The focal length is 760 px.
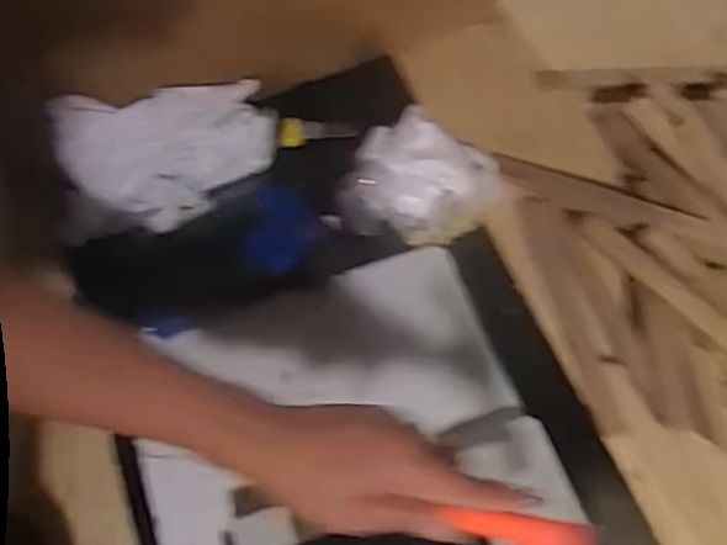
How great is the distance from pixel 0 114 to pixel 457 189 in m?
0.393

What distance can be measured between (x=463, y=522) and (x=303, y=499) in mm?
83

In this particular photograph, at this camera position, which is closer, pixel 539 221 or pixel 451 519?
pixel 451 519

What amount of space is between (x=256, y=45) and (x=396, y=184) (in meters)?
0.212

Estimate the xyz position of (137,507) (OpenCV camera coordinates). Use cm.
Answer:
(-17.7, 18.4, 59.2)

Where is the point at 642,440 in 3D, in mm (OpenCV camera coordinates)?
(229, 138, 619)

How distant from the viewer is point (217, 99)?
68.5 centimetres

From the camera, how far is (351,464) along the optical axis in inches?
14.93

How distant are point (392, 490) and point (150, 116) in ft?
1.381

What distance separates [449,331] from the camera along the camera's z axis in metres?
0.650

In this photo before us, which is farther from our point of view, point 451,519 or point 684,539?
point 684,539

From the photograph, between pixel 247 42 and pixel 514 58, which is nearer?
pixel 247 42

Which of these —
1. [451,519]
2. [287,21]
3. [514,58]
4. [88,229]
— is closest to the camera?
[451,519]

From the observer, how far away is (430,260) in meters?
0.680

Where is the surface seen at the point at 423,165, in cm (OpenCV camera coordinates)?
(5.4, -9.6, 68.1)

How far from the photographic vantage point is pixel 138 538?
58.5 cm

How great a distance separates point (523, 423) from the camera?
0.583 meters

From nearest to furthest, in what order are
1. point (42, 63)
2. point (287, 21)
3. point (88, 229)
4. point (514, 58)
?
point (42, 63) → point (88, 229) → point (287, 21) → point (514, 58)

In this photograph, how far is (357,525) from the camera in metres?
0.384

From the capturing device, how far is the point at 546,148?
31.25 inches

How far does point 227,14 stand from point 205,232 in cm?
21.7

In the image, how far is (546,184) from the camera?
72.6cm

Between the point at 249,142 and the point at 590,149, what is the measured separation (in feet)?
1.133
